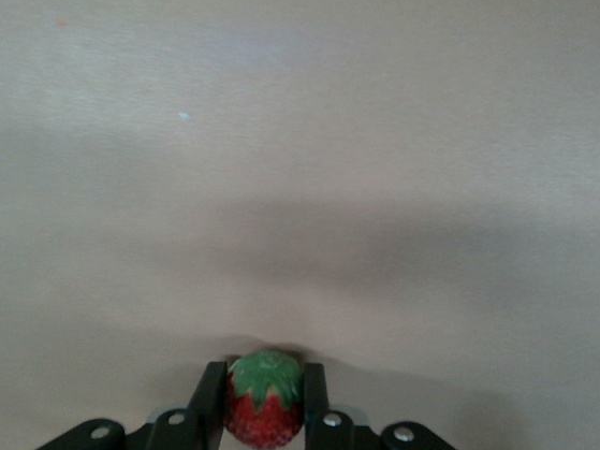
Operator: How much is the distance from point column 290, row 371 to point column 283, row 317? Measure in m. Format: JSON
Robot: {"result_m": 0.023}
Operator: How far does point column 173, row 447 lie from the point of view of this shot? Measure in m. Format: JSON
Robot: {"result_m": 0.103}
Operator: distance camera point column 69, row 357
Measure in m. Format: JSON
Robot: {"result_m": 0.163}
